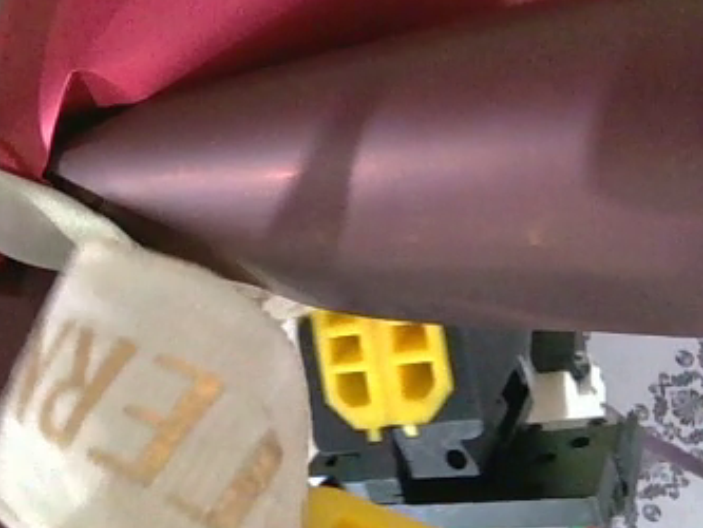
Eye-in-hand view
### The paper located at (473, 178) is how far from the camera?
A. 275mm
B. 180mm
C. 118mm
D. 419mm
C

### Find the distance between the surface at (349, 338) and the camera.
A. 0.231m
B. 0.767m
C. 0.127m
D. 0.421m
A

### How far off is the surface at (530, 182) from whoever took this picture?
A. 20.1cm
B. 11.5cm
B

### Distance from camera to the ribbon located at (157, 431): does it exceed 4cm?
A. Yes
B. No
A

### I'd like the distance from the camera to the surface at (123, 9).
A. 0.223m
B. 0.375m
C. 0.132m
C

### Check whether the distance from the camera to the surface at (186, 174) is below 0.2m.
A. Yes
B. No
A

